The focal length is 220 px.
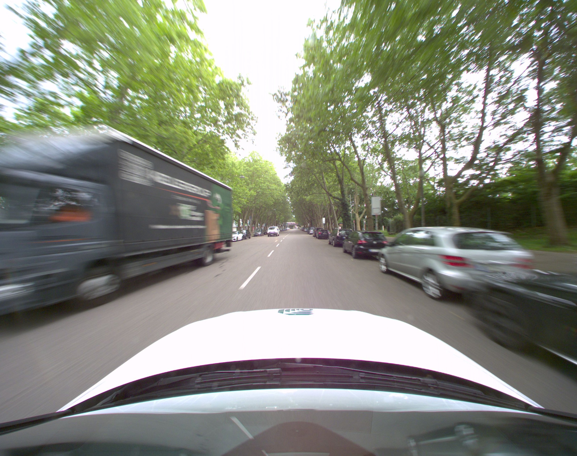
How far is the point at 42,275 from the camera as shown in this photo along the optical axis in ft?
12.2

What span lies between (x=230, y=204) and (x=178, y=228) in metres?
4.92

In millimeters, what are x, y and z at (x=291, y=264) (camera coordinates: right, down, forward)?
(-52, 1545, 9054)

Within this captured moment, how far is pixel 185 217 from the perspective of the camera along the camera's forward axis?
7.36 meters

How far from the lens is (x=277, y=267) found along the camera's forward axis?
8164mm

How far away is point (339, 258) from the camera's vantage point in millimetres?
10725

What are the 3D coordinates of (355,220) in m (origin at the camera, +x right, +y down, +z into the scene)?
(14.32, -1.33, 49.36)

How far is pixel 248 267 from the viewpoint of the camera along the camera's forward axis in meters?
8.36

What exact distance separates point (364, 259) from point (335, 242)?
7538 mm

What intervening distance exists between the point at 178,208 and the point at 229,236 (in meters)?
4.63

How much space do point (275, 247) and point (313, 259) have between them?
6636 millimetres

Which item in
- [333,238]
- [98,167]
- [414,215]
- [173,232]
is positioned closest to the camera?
[98,167]

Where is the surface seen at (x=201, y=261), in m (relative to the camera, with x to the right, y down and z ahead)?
(-4.02, 1.52, 9.51)

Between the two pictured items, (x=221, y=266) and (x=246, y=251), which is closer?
(x=221, y=266)

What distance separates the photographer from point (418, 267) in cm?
526

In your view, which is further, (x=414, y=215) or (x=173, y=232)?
(x=414, y=215)

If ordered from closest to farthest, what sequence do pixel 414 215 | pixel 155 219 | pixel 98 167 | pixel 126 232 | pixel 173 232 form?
pixel 98 167 < pixel 126 232 < pixel 155 219 < pixel 173 232 < pixel 414 215

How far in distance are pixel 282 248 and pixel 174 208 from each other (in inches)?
385

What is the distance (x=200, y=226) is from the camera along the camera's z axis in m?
8.48

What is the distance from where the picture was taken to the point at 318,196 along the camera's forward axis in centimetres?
4016

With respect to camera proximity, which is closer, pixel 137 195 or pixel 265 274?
pixel 137 195

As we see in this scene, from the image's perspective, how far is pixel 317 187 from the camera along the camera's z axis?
120ft

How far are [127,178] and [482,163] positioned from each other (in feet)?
78.6
